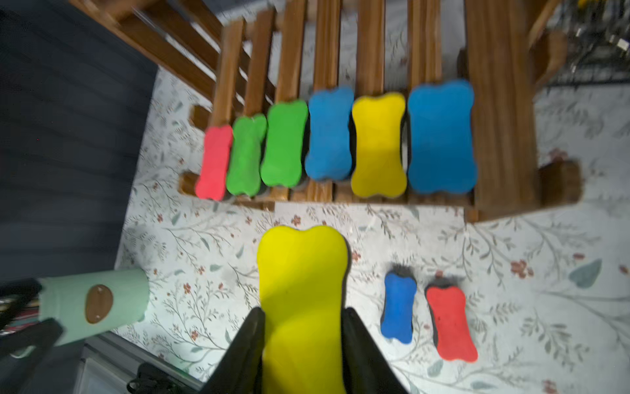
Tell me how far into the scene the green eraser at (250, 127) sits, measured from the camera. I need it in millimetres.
~220 mm

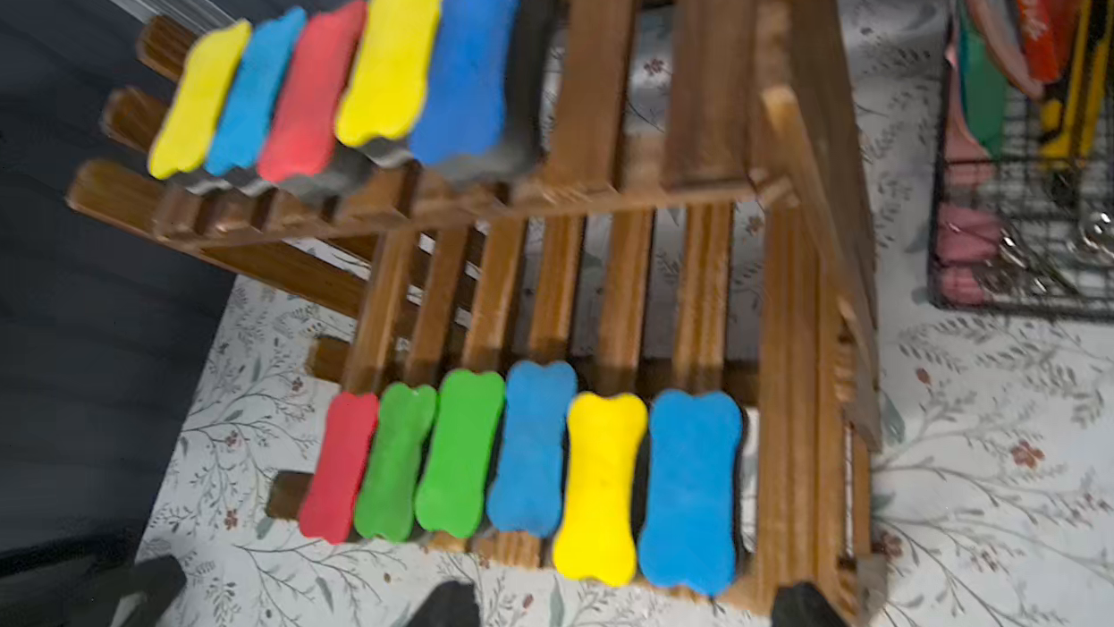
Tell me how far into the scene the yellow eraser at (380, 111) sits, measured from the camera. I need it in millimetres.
~201 mm

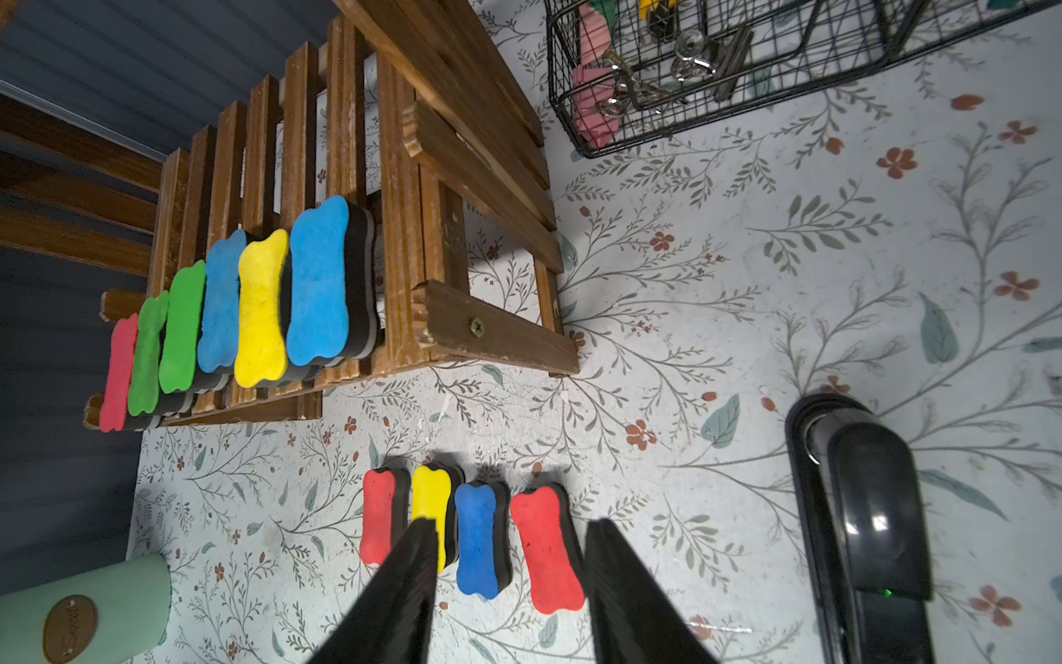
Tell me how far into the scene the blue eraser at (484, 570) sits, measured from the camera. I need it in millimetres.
~268 mm

